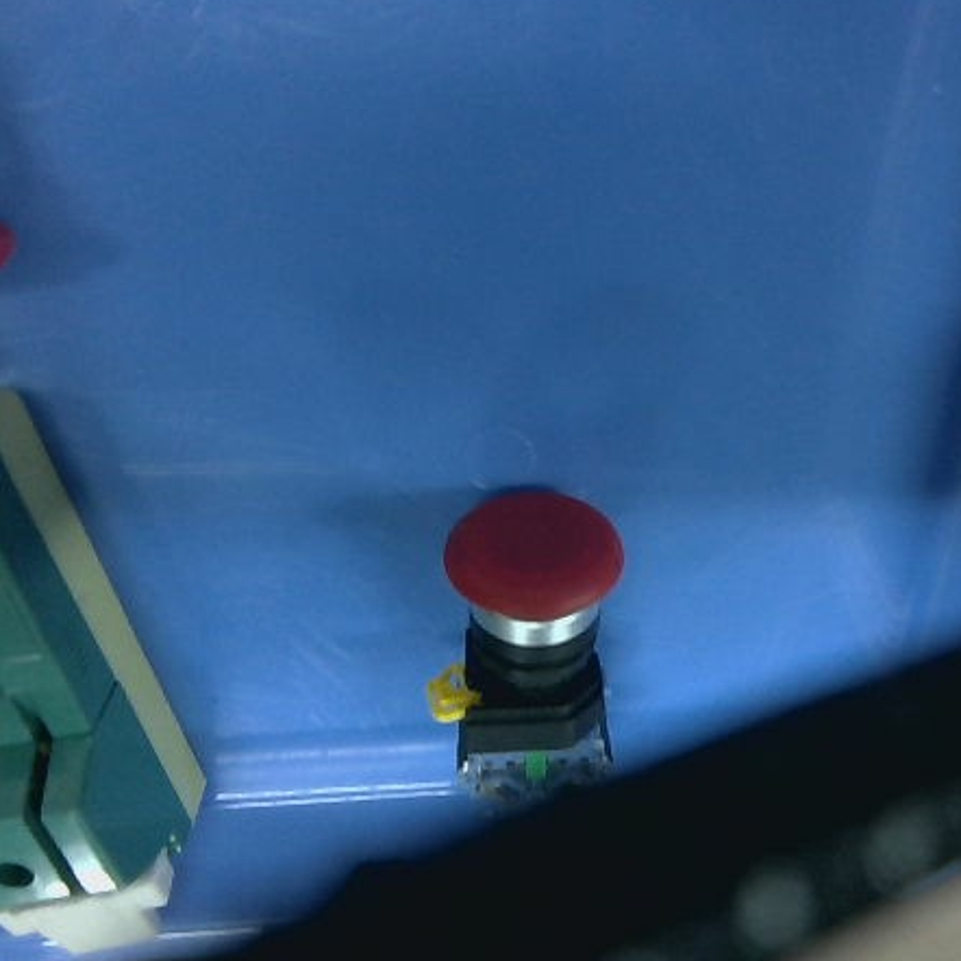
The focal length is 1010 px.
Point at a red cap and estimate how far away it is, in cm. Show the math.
Position in the image: (533, 553)
Endpoints: (444, 556), (622, 556)
Apparent size = 622 - 444 = 178 px
Actual size ≈ 3.8 cm
Distance = focal length · actual size / apparent size = 1010 · 3.8 / 178 = 21.6 cm
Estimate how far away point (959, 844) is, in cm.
17.0
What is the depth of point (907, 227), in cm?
21.0
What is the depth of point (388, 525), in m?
0.234
